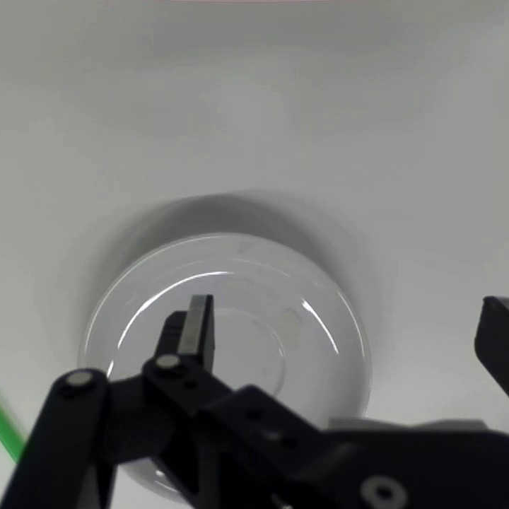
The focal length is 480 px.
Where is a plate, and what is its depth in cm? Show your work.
Position in the image: (291, 348)
Edge pixels: (107, 290), (367, 350)
Span in the image = √((367 − 107)² + (350 − 290)²) = 267 px
True span ≈ 13.9 cm
Depth = focal length × true span / span in the image = 480 × 13.9 / 267 = 25.0 cm
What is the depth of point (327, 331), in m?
0.254
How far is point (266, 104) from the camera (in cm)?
23.5
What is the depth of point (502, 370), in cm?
14.3
